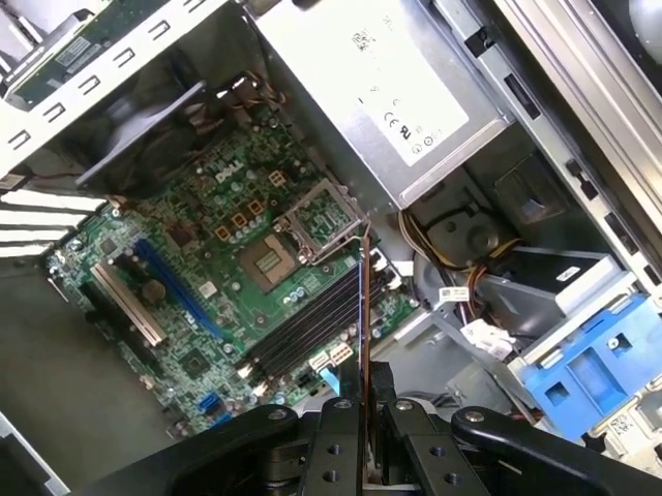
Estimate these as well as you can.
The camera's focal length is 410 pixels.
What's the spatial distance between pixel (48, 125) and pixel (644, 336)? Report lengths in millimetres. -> About 331 mm.
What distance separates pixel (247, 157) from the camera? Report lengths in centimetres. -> About 36.1 cm.
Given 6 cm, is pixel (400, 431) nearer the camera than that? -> No.
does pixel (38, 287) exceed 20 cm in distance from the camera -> Yes.
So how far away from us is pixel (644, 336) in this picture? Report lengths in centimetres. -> About 22.1 cm.
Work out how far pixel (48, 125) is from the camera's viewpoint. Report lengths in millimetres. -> About 201 mm.
